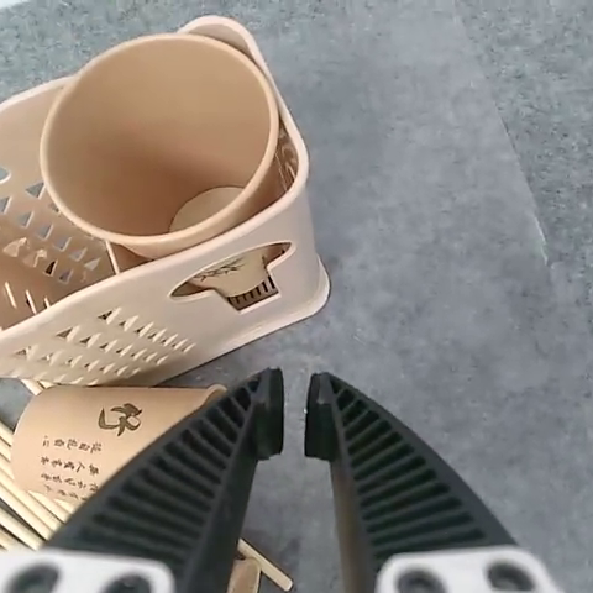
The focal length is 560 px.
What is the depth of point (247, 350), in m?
0.32
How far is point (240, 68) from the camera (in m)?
0.18
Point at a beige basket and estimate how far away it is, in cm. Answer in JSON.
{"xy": [30, 299], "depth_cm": 26.9}
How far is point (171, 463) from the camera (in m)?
0.10
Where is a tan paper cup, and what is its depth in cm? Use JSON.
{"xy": [158, 145], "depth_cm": 21.6}
